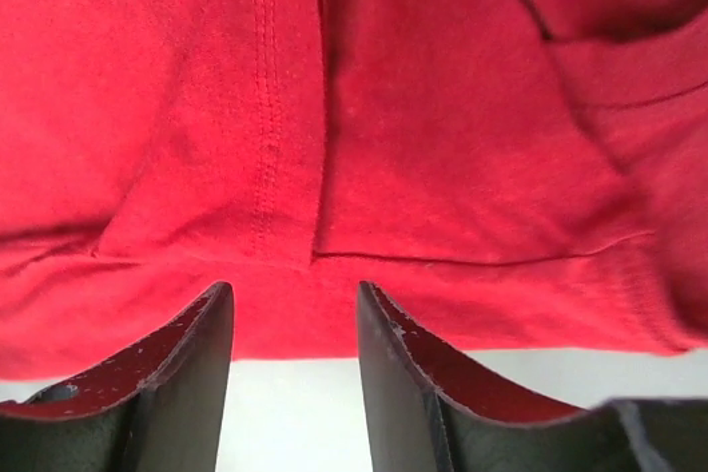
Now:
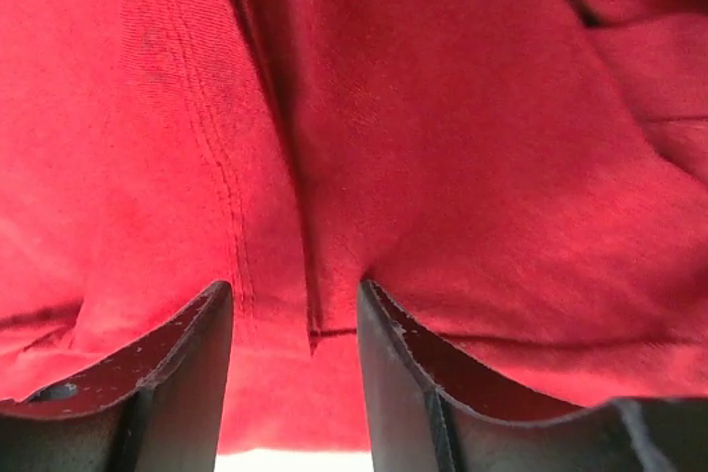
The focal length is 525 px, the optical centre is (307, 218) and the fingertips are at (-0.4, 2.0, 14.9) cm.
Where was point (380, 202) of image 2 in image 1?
[385, 147]
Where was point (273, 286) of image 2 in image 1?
[290, 207]
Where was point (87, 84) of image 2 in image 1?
[167, 29]
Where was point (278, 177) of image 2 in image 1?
[315, 119]
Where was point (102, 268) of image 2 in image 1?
[143, 182]
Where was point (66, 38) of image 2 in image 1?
out of view
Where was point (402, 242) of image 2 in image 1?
[396, 182]
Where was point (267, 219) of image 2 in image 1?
[299, 153]
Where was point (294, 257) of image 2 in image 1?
[313, 185]
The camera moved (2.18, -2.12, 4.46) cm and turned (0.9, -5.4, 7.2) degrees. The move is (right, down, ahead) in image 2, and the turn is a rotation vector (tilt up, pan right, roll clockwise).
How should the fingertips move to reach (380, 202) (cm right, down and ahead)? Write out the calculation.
Same point in image 1: (385, 147)
Lens distortion: small
With the camera's turn undone = (385, 147) rotated by (-0.9, 5.4, -7.2) degrees = (427, 142)
Disparity in y = 142 - 202 = -60 px
Pixels from centre = 142 - 218 = -76 px
Depth = (focal length × move down - pixels from centre × move ahead) / disparity = (525 × (-2.12) - (-76) × 4.46) / (-60) = (-1113 - (-338.96)) / (-60) = -774.04 / (-60) = 12.9 cm
Right of the camera = (x - centre x) × depth / focal length = (380 - 307) × 12.9 / 525 = 1.8 cm
Down from the camera = (y - centre y) × depth / focal length = (202 - 218) × 12.9 / 525 = -0.4 cm
Offset = (right, down, depth) - fingertips = (1.8, -0.4, 12.9) - (-0.4, 2.0, 14.9) = (2.2, -2.4, -2.0) cm
Between the fingers? no
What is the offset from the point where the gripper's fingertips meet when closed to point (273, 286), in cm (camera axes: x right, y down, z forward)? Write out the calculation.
Same point in image 1: (290, 207)
Lens distortion: small
With the camera's turn undone = (290, 207) rotated by (-0.9, 5.4, -7.2) degrees = (339, 214)
Disparity in y = 214 - 286 = -72 px
Pixels from centre = 214 - 218 = -4 px
Depth = (focal length × move down - pixels from centre × move ahead) / disparity = (525 × (-2.12) - (-4) × 4.46) / (-72) = (-1113 - (-17.84)) / (-72) = -1095.16 / (-72) = 15.2 cm
Right of the camera = (x - centre x) × depth / focal length = (273 - 307) × 15.2 / 525 = -1.0 cm
Down from the camera = (y - centre y) × depth / focal length = (286 - 218) × 15.2 / 525 = 2.0 cm
Offset = (right, down, depth) - fingertips = (-1.0, 2.0, 15.2) - (-0.4, 2.0, 14.9) = (-0.6, 0.0, 0.3) cm
Between the fingers? yes
